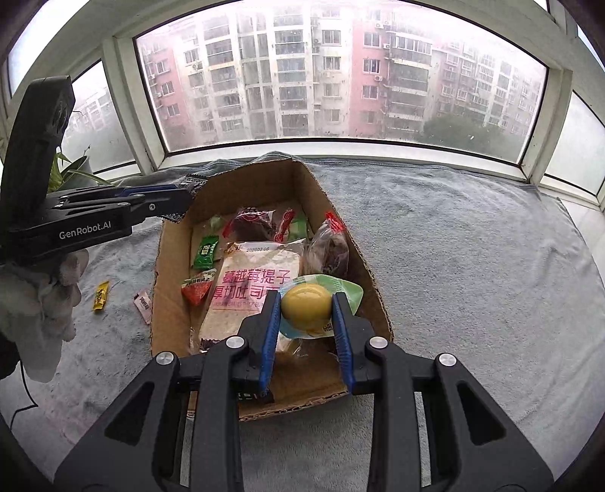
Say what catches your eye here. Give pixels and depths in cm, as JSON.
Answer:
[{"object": "yellow jelly cup", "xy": [306, 305], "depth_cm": 11.7}]

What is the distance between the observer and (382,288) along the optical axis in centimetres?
22.1

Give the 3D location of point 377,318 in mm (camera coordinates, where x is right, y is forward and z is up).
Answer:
(51, 150, -55)

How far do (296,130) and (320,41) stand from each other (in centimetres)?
17.0

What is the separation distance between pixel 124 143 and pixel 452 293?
65.9 centimetres

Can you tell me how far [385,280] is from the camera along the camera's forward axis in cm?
22.8

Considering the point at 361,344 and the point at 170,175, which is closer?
the point at 361,344

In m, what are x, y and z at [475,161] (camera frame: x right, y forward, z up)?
(0.350, 0.362, 0.160)

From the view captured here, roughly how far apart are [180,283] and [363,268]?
6.85 inches

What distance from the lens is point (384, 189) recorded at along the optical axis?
327mm

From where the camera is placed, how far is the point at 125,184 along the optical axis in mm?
388

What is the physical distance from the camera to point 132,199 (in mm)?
109

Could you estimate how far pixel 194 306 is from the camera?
0.678 ft

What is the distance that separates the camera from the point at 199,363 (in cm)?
7.1

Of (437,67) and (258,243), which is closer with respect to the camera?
(258,243)

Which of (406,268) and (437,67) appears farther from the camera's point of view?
(437,67)

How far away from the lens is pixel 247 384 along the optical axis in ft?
0.215

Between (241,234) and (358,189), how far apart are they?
18.0 cm
